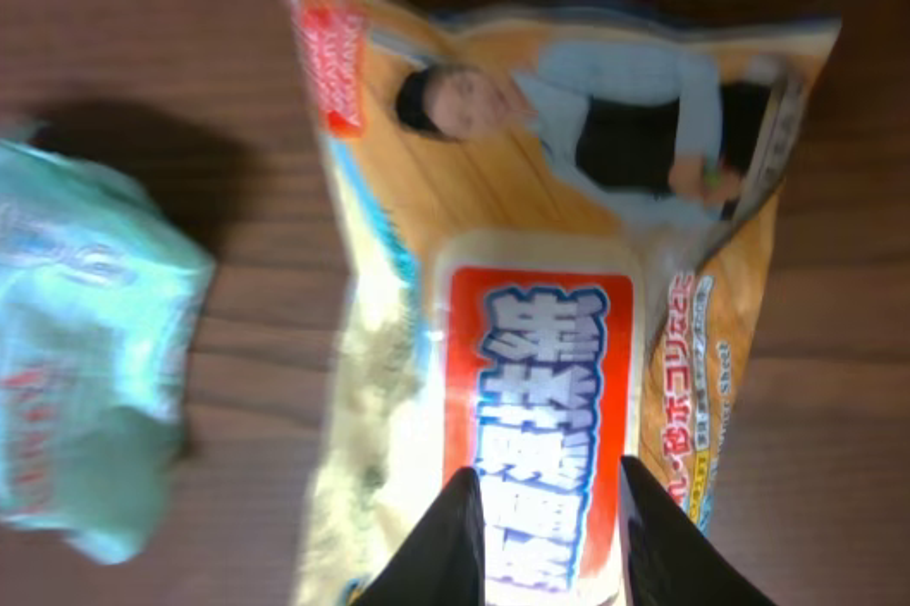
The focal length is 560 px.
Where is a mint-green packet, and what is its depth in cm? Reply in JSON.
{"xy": [100, 274], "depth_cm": 14.2}
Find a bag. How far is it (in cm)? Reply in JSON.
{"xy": [559, 143], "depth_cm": 10.9}
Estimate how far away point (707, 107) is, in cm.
11.3
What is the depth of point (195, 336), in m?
0.177
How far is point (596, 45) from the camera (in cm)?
10.9
